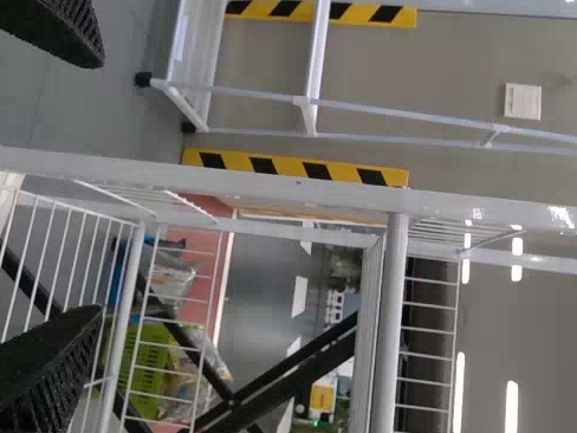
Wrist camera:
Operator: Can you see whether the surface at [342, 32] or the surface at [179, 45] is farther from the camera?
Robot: That would be the surface at [342, 32].
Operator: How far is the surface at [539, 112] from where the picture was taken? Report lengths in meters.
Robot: It's 1.52 meters away.
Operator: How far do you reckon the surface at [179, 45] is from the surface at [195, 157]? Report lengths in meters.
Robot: About 0.39 meters apart.
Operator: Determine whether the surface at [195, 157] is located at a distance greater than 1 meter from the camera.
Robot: yes
